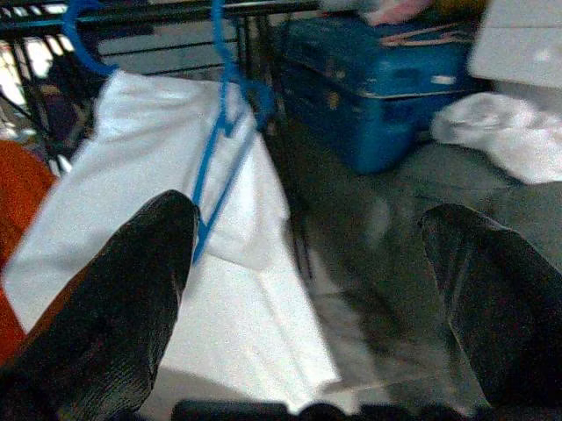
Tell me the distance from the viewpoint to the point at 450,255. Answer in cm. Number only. 8.8
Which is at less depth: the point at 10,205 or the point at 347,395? point at 10,205
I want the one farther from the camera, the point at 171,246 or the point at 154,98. point at 154,98
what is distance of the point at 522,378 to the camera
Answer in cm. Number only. 6.3
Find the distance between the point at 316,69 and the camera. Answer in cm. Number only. 85.4
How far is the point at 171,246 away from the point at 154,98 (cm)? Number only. 32.8
